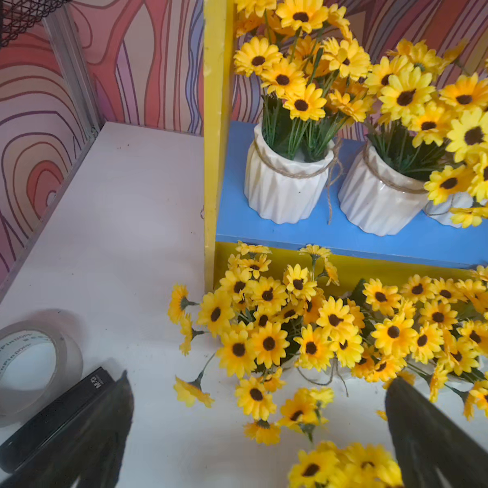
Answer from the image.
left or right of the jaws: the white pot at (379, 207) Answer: right
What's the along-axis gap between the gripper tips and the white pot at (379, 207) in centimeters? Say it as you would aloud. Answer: twenty-two centimetres
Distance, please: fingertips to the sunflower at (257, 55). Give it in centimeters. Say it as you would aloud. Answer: twenty-three centimetres
